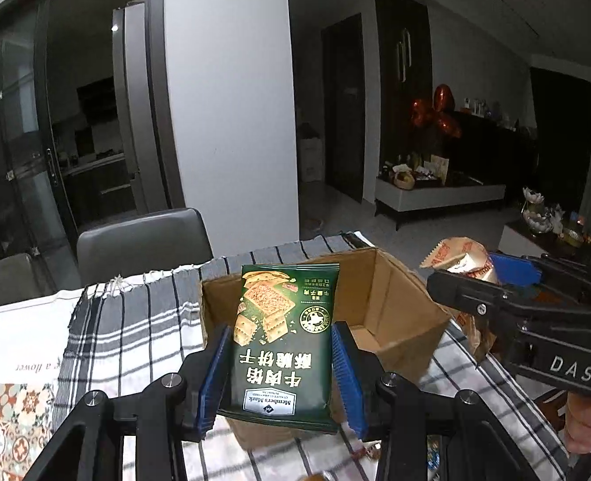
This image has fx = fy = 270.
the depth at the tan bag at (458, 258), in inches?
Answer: Roughly 5 in.
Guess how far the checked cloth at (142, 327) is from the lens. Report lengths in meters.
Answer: Roughly 0.42 m from the viewpoint.
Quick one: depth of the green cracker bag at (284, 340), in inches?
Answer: 4 in or so.
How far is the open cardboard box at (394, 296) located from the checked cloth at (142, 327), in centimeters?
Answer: roughly 43 cm
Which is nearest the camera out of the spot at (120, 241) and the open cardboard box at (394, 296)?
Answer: The open cardboard box at (394, 296) is in front.
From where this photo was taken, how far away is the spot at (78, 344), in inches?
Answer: The camera is 14 in from the spot at (78, 344).
